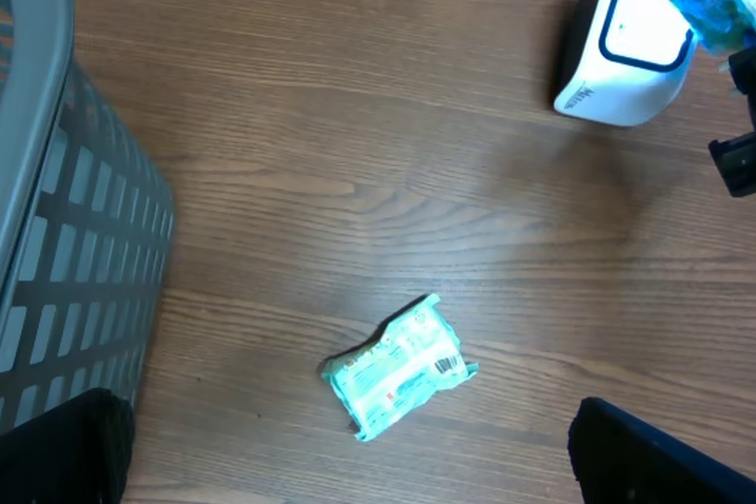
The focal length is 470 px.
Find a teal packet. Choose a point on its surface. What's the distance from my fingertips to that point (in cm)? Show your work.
Where the fingertips would meet: pixel (343, 418), depth ≈ 9.5 cm
Teal packet: pixel (384, 378), depth ≈ 38.3 cm
Forward = object depth - fingertip depth = 38.3 - 9.5 = 28.8 cm
Right of the fingertips ≈ 3.1 cm
Down from the fingertips ≈ 6.9 cm
Total distance = √(forward² + right² + down²) = √(28.8² + 3.1² + 6.9²) = 29.8 cm
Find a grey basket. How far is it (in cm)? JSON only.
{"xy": [32, 201], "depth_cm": 15.1}
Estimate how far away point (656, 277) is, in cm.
43.0
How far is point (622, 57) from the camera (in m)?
0.38
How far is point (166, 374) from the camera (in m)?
0.41
